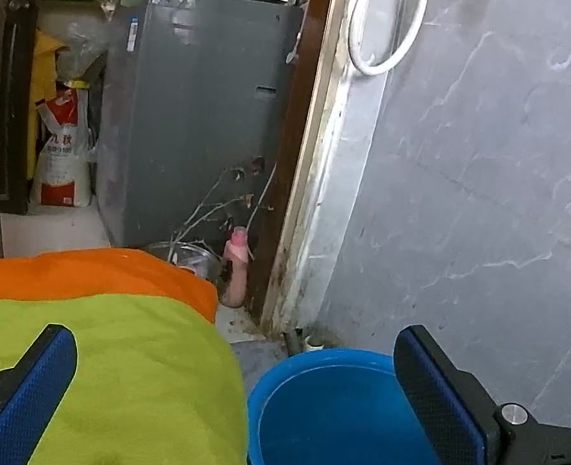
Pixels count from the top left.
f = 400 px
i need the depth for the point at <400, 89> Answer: Approx. 78.6 cm.
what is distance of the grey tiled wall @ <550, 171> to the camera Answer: Approx. 51.5 cm.
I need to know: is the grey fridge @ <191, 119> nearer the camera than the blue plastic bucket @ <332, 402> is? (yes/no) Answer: No.
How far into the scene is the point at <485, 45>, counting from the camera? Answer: Approx. 58.9 cm.
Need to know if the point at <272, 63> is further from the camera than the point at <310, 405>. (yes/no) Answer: Yes.
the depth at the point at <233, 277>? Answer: Approx. 108.3 cm.
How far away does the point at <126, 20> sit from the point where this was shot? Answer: Approx. 99.3 cm.
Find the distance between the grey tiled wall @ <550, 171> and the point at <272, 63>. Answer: Approx. 83.0 cm.
